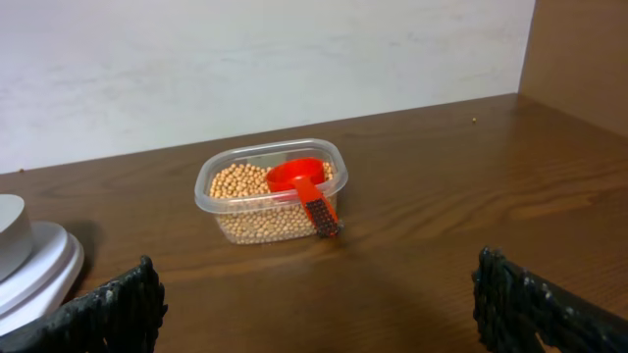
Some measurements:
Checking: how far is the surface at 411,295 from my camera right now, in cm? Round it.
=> 28 centimeters
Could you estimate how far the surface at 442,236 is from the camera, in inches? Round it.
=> 13 inches
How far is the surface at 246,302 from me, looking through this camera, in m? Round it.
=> 0.29 meters
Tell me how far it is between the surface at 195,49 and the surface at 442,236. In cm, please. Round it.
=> 46 centimeters
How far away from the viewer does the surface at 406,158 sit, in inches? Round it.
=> 19 inches
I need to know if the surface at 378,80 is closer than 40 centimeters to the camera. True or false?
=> false
